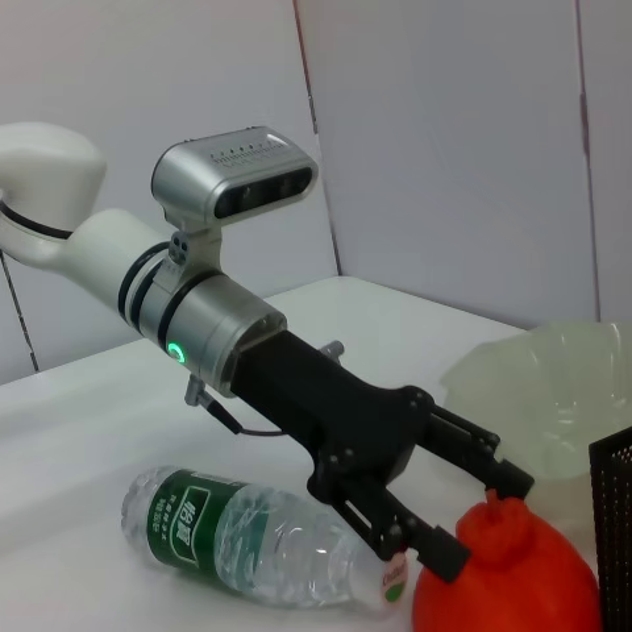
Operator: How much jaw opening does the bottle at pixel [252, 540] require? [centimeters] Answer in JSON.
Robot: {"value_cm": 6.3}
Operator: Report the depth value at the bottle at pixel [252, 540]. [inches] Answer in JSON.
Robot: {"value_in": 17.4}
